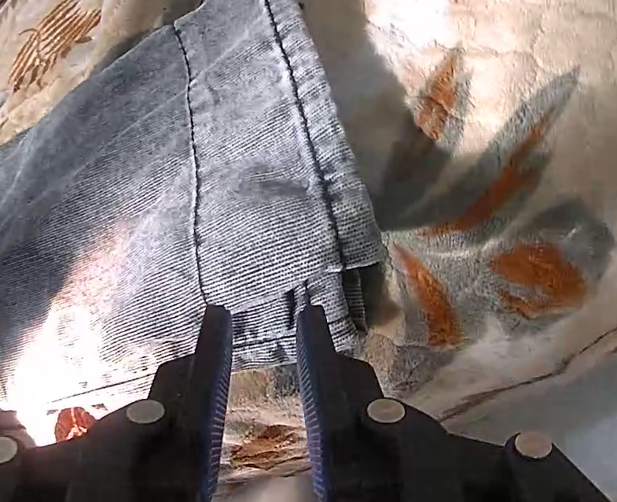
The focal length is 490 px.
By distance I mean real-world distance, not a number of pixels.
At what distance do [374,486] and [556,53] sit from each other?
0.561 feet

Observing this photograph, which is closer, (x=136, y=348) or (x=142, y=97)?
(x=136, y=348)

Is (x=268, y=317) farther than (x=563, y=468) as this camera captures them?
Yes

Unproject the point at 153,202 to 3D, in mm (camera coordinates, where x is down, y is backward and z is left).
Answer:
(-20, -201, 67)

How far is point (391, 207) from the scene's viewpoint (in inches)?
7.09

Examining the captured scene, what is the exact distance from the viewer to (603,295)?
0.586 ft

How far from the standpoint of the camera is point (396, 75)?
0.191 metres

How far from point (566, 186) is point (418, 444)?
0.407 feet

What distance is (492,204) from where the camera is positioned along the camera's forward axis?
16.6 cm

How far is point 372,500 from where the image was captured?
72 millimetres

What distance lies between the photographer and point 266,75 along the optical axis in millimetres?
196

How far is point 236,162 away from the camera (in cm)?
18.6

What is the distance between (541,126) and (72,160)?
0.756 ft

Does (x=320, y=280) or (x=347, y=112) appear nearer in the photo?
(x=320, y=280)

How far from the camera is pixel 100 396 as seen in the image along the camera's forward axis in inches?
7.78

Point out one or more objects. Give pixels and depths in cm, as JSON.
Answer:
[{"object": "pants", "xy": [172, 187], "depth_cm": 19.9}]

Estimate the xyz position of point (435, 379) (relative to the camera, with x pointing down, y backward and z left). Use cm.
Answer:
(6.2, -21.9, -6.1)

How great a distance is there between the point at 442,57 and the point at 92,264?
0.592 feet
